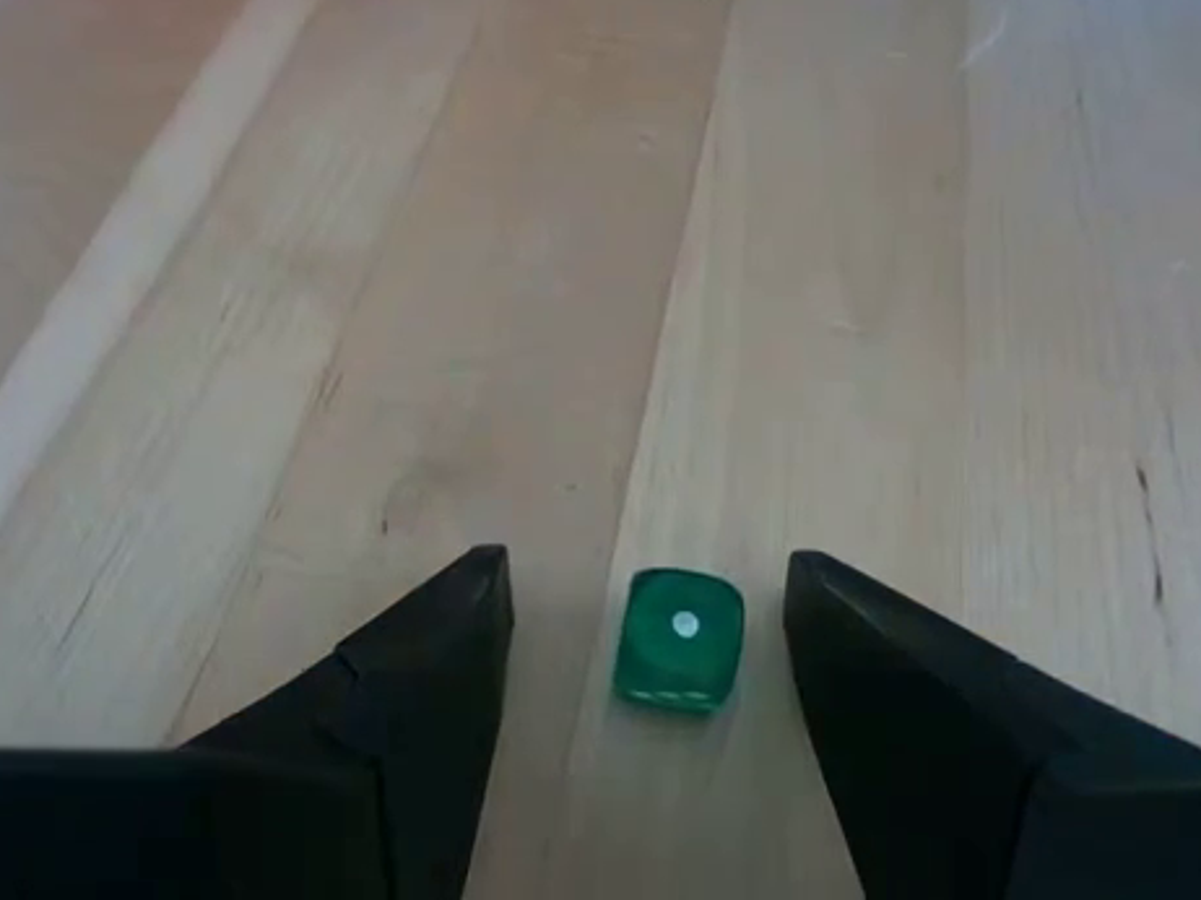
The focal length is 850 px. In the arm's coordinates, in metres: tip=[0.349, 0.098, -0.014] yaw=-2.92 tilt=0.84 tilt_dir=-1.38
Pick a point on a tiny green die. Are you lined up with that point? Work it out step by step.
Tiny green die: pixel (677, 643)
Where the gripper would land, going straight down: (639, 585)
Offset right in the image ≈ 0.004 m
Offset up in the image ≈ -0.009 m
Image right, in the arm's axes = (cos(yaw), sin(yaw)) = (cos(-2.92), sin(-2.92)) = (-0.976, -0.220)
Image up, in the arm's axes = (-sin(yaw), cos(yaw)) = (0.220, -0.976)
Move = offset right · image right + offset up · image up = 0.004 · (-0.976, -0.220) + (-0.009) · (0.220, -0.976) = (-0.006, 0.008) m
New position = tip + move = (0.349, 0.098) + (-0.006, 0.008) = (0.343, 0.106) m
Length of the move = √((-0.006)² + 0.008²) = 0.010 m
Lined up (within 0.02 m)? 0.010 < 0.02, so yes
